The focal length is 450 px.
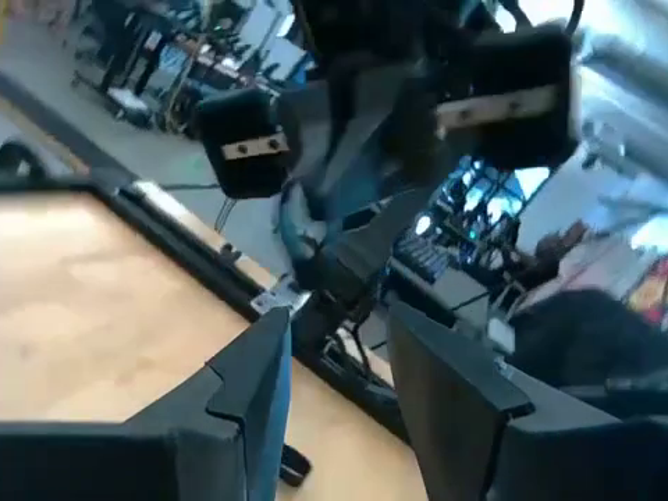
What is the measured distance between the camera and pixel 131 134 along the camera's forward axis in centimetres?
385.3

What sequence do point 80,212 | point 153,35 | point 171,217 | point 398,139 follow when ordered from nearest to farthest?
point 398,139 → point 80,212 → point 171,217 → point 153,35

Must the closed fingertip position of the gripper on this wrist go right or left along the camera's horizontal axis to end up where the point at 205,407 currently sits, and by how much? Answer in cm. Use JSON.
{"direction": "left", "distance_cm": 1.8}

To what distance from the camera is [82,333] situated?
388 millimetres

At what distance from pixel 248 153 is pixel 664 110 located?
407.5cm

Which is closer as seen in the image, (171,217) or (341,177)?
(341,177)

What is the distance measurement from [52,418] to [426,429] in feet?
1.05

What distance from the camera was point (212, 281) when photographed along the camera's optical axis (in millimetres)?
598

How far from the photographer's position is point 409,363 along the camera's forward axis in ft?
0.30

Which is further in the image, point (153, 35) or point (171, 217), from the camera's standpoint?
point (153, 35)

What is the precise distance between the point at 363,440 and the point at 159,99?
443.1 cm

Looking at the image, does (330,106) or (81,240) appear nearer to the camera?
(330,106)

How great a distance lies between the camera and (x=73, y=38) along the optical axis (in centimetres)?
444.0

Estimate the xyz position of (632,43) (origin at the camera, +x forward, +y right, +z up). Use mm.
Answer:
(3379, 2109, 1468)

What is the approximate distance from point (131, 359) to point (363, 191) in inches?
12.13

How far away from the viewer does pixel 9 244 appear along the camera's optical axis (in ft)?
1.38

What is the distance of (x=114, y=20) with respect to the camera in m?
4.05

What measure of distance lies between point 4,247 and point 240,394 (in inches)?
18.42

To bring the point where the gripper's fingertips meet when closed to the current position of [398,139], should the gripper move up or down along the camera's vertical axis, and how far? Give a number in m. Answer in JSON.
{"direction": "up", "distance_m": 0.072}

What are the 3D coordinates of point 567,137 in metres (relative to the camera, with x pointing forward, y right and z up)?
(0.219, 0.108, 0.053)

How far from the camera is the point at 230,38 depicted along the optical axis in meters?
4.13

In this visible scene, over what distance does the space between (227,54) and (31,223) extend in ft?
13.64

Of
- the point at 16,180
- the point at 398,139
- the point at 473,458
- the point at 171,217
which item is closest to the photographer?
the point at 473,458

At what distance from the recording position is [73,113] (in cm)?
340.6

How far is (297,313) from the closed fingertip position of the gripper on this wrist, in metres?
0.47

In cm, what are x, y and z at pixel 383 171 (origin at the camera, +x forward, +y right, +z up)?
(22.0, 2.3, 3.8)

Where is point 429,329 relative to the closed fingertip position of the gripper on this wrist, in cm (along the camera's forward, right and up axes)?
(-1.8, 1.8, 0.5)
